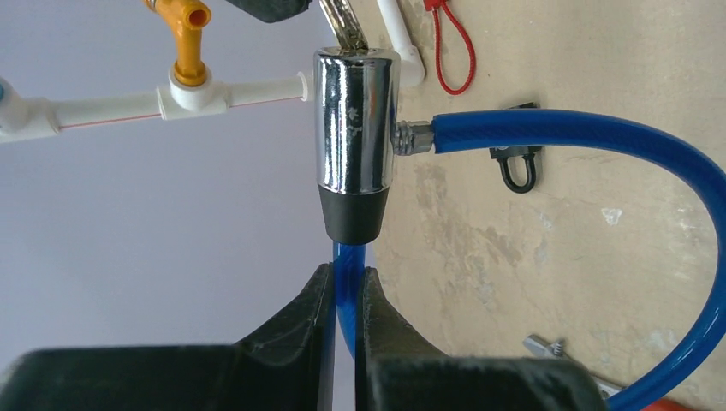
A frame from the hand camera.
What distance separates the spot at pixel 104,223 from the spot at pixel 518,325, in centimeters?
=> approximately 67.2 cm
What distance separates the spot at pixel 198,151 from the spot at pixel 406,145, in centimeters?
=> approximately 67.0 cm
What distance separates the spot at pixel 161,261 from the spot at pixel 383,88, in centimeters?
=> approximately 70.1 cm
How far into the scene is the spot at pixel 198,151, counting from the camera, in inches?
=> approximately 26.8 in
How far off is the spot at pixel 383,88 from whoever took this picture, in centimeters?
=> approximately 9.5 cm
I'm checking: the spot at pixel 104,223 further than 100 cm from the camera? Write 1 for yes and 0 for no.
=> 0
